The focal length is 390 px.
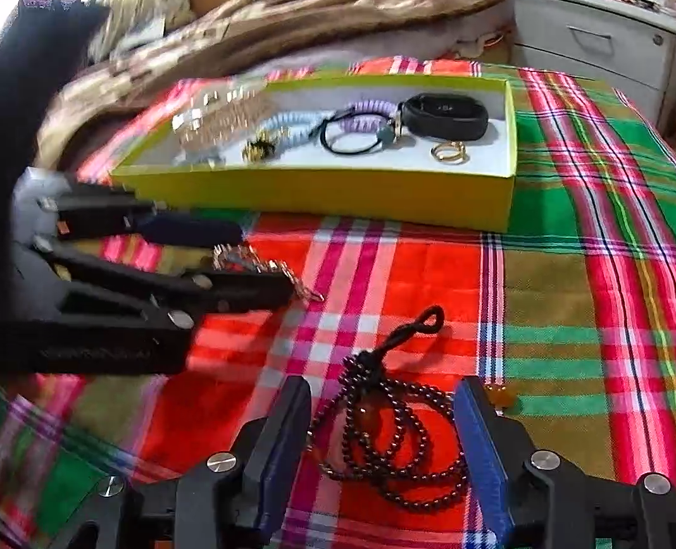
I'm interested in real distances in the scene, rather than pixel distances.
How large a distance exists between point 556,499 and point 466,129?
237mm

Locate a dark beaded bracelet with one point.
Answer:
(395, 441)

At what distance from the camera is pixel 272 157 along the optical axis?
269 millimetres

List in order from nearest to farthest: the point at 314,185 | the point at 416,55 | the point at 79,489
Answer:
the point at 79,489
the point at 314,185
the point at 416,55

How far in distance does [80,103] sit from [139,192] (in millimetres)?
866

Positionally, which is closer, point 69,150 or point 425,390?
point 425,390

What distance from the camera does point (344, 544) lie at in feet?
0.335

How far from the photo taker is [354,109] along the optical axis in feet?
0.915

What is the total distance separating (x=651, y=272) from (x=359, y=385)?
153 mm

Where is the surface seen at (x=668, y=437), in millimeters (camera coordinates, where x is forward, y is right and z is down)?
(96, 121, 60)

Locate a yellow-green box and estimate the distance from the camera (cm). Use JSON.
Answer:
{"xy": [319, 191], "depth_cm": 20.1}

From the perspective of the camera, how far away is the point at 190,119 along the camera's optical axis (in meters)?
0.282

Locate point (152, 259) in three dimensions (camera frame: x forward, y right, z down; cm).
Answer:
(21.8, -11.2, -1.0)

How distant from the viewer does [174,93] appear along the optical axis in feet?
1.478

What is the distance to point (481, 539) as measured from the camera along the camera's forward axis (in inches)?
3.70

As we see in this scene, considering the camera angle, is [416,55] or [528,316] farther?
[416,55]

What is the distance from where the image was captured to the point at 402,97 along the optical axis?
11.38 inches

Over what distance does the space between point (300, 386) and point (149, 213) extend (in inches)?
4.94

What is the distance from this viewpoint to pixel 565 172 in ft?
0.690
